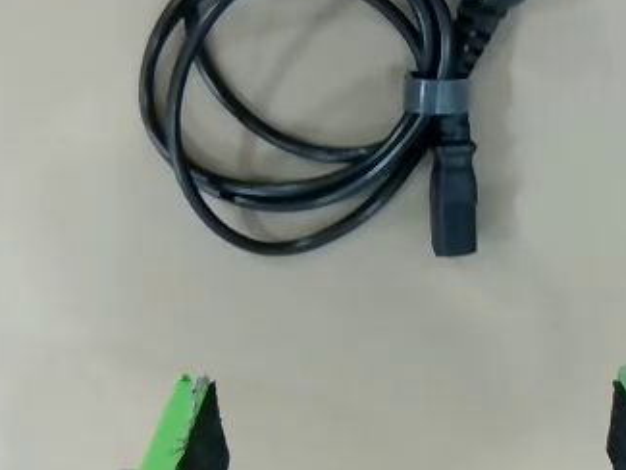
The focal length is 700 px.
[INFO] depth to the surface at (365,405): 29.7 cm.
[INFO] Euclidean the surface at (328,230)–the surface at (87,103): 13.1 cm.
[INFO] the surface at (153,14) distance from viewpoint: 29.7 cm.
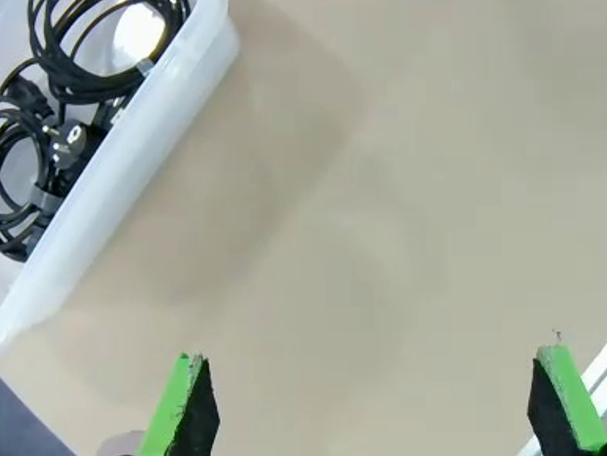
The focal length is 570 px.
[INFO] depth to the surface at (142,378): 45.5 cm.
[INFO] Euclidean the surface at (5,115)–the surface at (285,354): 29.7 cm.
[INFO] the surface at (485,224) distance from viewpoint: 39.4 cm.
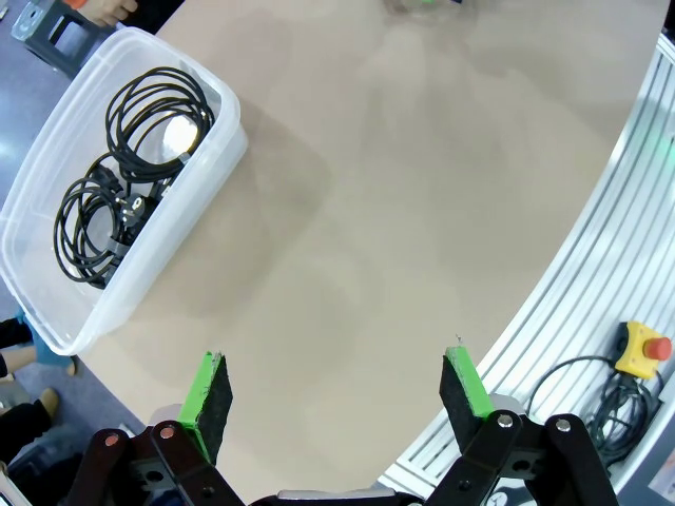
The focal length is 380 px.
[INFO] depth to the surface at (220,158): 36.1 cm.
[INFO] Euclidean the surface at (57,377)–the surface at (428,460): 174.2 cm.
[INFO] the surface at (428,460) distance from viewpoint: 55.1 cm.
